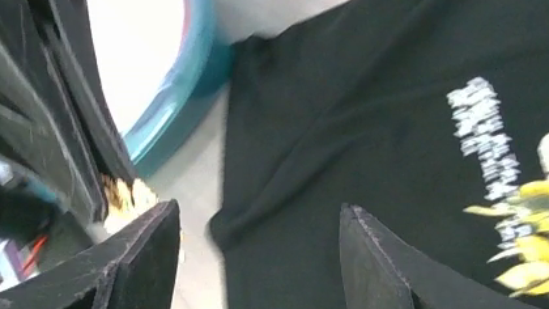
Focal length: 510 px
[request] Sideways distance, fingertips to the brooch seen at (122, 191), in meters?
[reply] 0.051 m left
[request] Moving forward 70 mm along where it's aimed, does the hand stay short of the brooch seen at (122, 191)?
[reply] no
